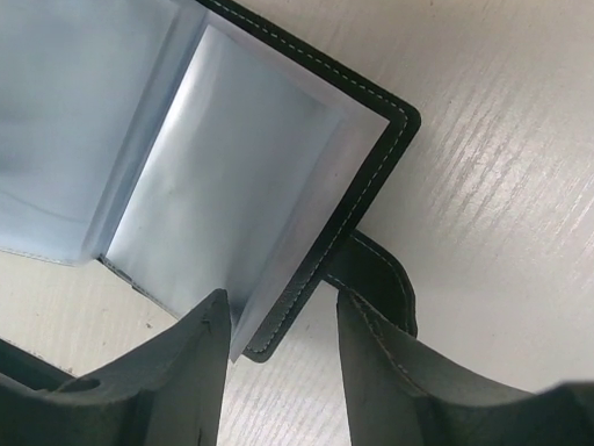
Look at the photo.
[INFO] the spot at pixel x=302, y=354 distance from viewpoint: 17.1 cm
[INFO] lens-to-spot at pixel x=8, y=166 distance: 14.5 cm
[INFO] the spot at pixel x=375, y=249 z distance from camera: 15.3 cm
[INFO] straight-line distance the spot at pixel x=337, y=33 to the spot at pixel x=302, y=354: 11.3 cm
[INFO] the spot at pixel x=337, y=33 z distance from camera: 14.1 cm
